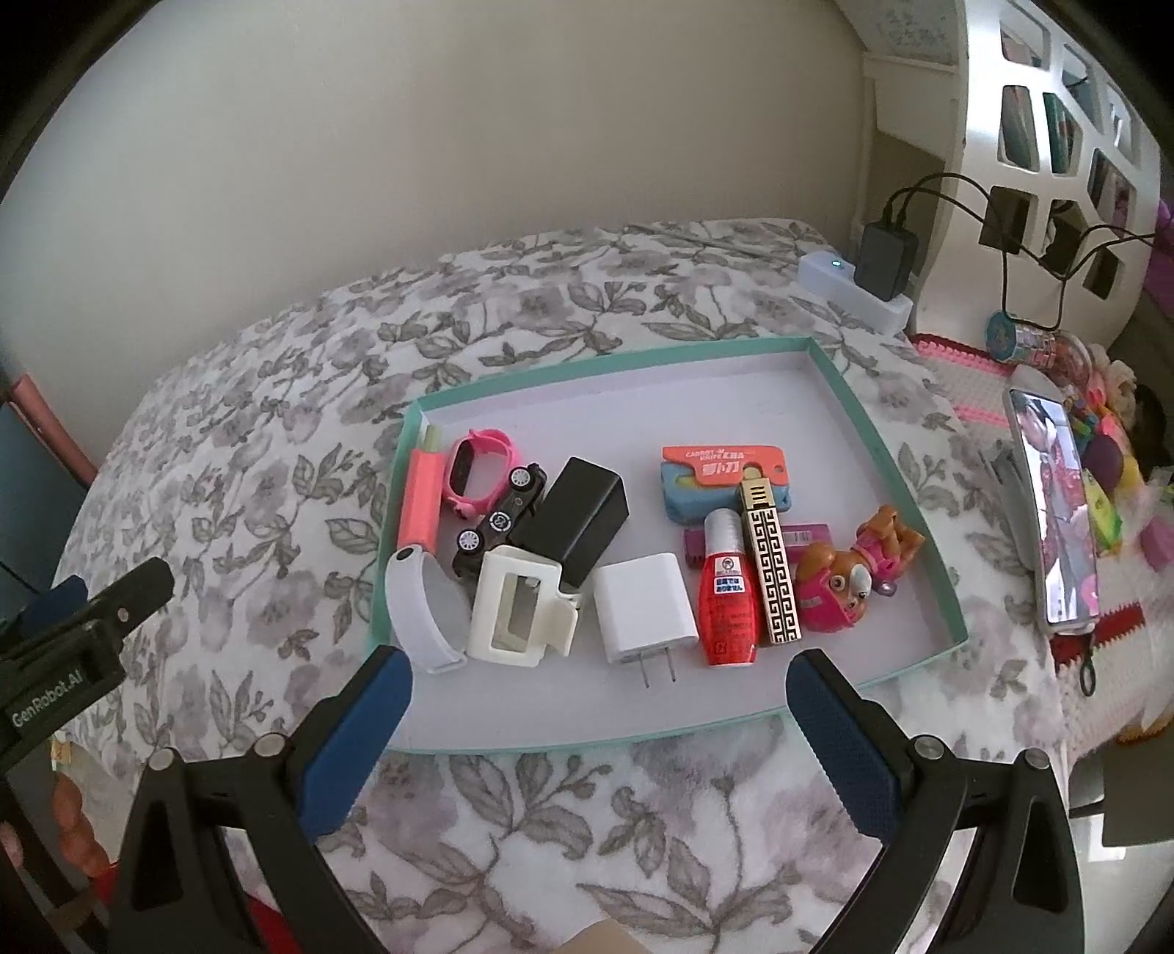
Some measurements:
The toy pup and the black toy car: which one is nearer to the camera?
toy pup
how far the toy pup at x=850, y=579 from the cream hair clip at x=513, y=608
Give it in metres.
0.153
Which has the lower depth value, the black adapter or the cream hair clip?
cream hair clip
The red bottle: how wide? Give it in metres.
0.027
At what distance from the camera does the pink watch appear? Give it in metres.
0.286
From the camera's point of view, is the shallow teal-rimmed tray or the red bottle farther away?
shallow teal-rimmed tray
